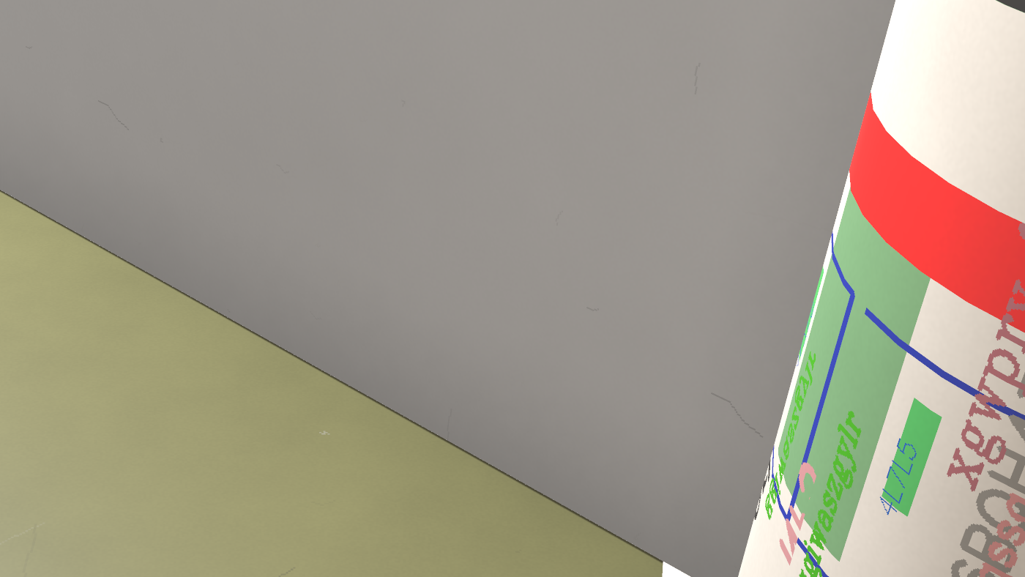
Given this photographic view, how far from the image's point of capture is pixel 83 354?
1.097 feet

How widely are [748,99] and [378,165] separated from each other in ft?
0.33

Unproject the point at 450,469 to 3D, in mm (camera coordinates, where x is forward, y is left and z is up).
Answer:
(311, 15, -44)

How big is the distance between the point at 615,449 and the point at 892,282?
13.5 cm

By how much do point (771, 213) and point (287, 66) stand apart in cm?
13.0

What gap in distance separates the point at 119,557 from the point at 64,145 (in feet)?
0.51

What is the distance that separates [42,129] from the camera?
1.255ft

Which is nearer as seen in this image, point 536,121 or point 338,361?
point 536,121

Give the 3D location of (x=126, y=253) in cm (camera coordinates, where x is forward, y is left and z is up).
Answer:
(37.8, 11.4, 1.0)

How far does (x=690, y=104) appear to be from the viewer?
0.811ft

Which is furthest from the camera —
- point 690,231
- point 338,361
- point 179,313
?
point 179,313

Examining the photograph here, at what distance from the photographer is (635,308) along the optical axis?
0.890 feet

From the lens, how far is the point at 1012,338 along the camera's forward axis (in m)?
0.15

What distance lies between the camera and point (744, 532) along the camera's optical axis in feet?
0.90

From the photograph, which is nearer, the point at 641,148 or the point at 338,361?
the point at 641,148

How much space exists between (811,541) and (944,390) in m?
0.04

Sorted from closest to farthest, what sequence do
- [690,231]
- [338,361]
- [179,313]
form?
[690,231]
[338,361]
[179,313]

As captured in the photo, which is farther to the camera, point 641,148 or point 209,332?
point 209,332

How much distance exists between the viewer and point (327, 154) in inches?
12.30

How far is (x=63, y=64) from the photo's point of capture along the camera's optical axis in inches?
14.39

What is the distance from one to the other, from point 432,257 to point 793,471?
0.14m

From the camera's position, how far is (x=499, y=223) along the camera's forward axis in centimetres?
28.6

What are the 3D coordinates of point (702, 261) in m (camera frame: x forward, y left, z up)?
(0.257, -0.038, 0.006)
